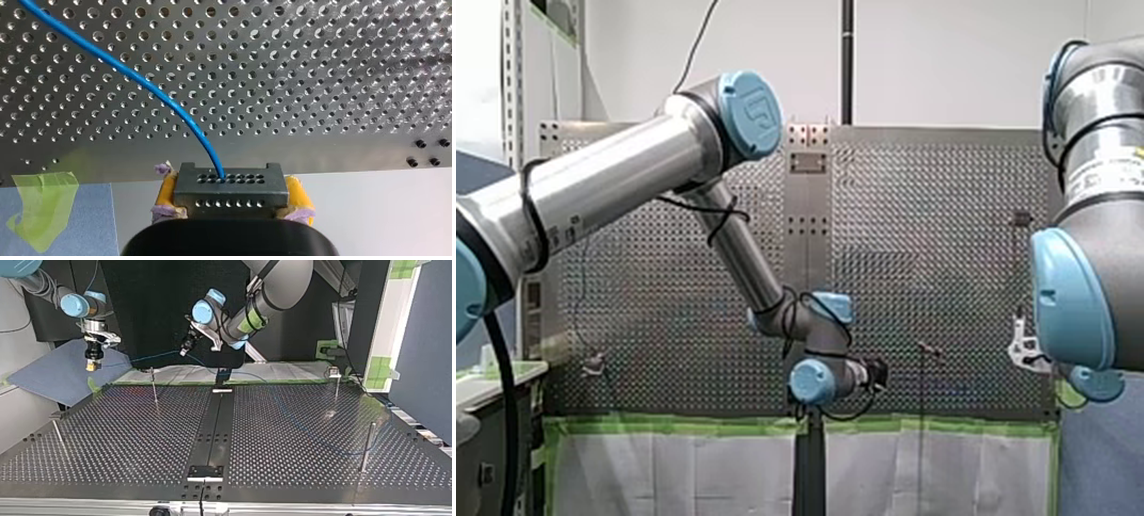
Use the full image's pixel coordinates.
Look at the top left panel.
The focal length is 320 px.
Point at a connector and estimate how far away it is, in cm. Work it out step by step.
Location: (228, 185)
Edges: (173, 190), (287, 190)
Size in pixels = 287 - 173 = 114 px
Real size: about 4.4 cm
Distance from the camera = focal length * real size / size in pixels = 320 * 4.4 / 114 = 12.4 cm
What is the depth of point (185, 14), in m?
0.28
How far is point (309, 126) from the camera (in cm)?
36.1
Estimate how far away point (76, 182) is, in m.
0.39
